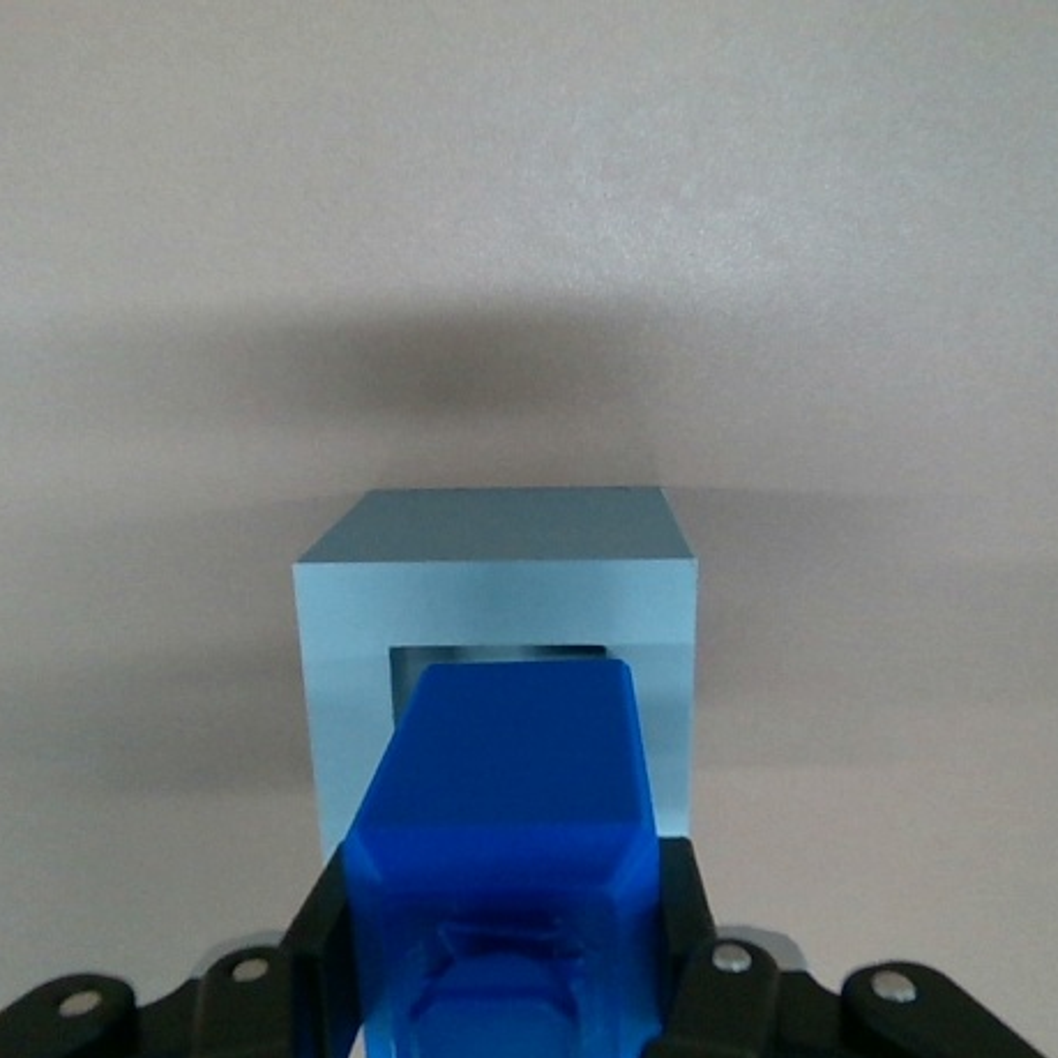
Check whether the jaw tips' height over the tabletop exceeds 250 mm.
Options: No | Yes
No
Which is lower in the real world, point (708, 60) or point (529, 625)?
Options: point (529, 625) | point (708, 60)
point (708, 60)
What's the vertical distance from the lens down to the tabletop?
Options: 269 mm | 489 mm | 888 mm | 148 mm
269 mm
